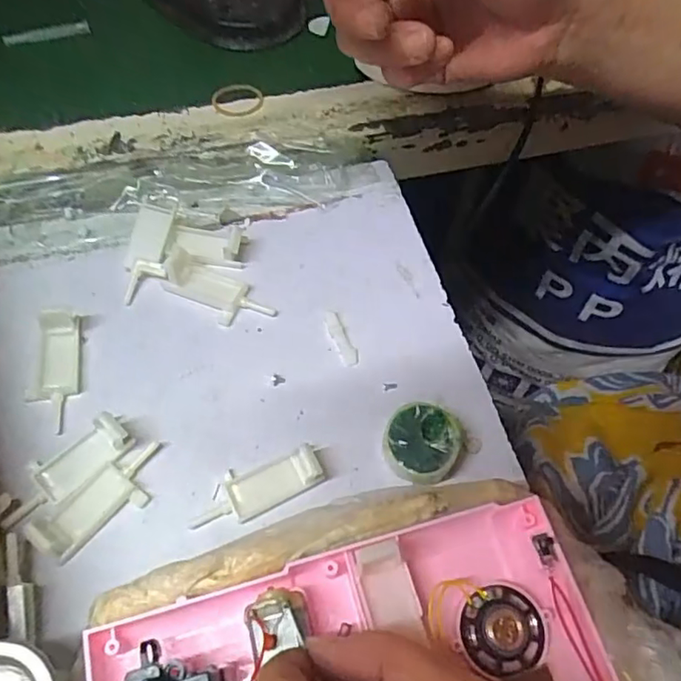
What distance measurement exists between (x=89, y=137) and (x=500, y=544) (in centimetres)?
30.2

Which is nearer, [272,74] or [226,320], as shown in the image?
[226,320]

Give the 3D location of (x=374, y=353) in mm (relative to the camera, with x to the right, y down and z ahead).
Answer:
(17, 6, 294)

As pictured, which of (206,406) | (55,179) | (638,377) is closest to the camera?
(206,406)

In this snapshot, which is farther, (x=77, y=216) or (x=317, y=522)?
(x=77, y=216)

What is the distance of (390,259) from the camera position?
0.322 metres

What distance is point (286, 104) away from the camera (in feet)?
1.166

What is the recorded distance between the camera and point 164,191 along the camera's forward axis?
0.329 meters

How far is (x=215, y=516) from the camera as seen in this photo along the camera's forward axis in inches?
9.89

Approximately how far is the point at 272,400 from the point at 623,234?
1.371 ft

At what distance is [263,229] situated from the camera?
32.9 centimetres

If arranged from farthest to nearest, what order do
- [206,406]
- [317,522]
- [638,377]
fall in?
1. [638,377]
2. [206,406]
3. [317,522]

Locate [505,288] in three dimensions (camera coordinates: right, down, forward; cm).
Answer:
(20.2, -6.4, 71.9)

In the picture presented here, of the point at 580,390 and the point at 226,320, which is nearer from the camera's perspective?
the point at 226,320

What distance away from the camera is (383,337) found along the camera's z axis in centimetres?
29.8

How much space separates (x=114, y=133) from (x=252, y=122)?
7.9 cm

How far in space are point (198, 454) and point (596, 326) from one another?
1.748 ft

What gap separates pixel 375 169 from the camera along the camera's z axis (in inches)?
13.86

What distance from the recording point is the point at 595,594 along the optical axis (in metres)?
0.208

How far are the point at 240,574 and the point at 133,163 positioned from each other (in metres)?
0.232

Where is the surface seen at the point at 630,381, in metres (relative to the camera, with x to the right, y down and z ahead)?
(0.192, 0.027, 0.389)

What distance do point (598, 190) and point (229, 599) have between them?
1.729ft

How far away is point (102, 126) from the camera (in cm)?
33.9
